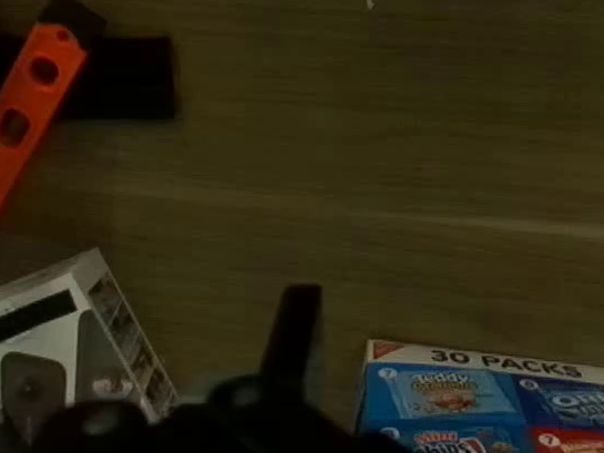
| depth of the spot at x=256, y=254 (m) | 0.705 |
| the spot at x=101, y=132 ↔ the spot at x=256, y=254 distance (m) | 0.162 |
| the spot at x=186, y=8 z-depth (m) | 0.644 |
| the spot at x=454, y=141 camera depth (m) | 0.648 |
